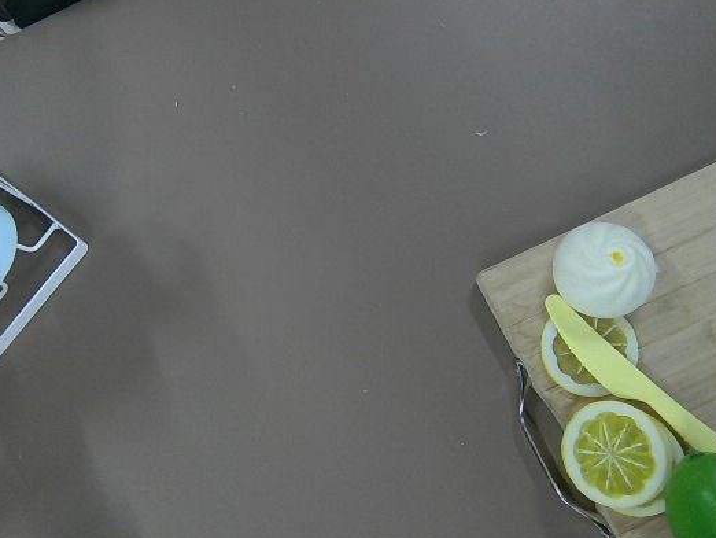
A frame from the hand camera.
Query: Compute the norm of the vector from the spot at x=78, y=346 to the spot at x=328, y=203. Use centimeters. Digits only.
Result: 20.6
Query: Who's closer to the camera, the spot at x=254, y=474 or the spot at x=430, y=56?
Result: spot at x=254, y=474
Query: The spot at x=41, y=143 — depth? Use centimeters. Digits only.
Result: 49.1
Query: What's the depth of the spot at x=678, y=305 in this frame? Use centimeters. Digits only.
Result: 40.9
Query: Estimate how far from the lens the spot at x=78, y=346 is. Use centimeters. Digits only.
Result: 44.7
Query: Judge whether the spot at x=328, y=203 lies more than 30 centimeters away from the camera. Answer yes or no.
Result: Yes.
